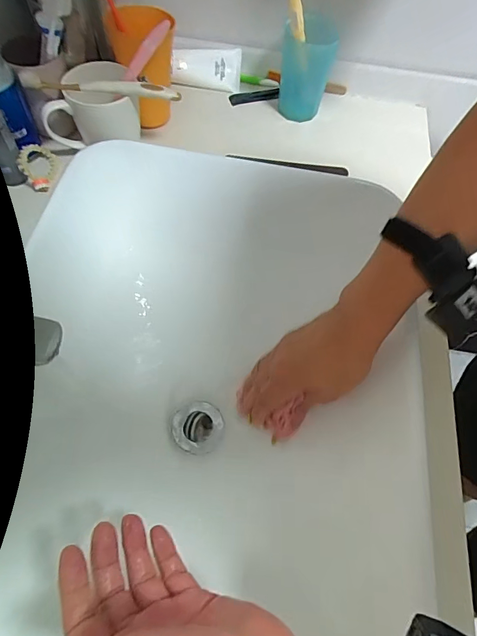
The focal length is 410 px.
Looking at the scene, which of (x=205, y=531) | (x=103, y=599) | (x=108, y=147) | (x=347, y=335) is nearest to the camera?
(x=103, y=599)

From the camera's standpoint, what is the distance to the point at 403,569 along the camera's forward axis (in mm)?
387

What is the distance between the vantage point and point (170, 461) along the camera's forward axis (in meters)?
0.442

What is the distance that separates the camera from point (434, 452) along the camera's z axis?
16.79 inches

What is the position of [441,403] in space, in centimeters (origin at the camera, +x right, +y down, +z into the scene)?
(21.4, 9.1, 43.3)

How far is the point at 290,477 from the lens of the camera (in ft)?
1.466

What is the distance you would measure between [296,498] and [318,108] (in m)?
0.564

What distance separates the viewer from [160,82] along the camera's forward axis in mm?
627

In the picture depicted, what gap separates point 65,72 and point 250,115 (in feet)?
0.858

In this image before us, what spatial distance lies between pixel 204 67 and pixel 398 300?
49.4 centimetres

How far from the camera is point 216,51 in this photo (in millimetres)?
621

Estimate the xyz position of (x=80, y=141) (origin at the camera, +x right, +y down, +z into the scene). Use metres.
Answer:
(-0.208, -0.233, 0.542)

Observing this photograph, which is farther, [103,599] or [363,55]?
[363,55]

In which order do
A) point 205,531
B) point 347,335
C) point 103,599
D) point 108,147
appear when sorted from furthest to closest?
point 108,147 > point 205,531 > point 347,335 > point 103,599

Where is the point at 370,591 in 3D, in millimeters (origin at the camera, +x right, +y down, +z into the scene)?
(122, 253, 379)

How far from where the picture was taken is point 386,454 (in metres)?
0.441

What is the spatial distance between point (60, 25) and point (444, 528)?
2.206 ft

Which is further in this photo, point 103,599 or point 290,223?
point 290,223

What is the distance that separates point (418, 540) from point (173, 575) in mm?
250

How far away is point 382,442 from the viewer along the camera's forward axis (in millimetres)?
446

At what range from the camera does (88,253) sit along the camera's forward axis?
0.519 meters

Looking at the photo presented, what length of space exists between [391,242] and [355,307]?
0.208 ft

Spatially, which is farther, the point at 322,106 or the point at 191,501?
the point at 322,106
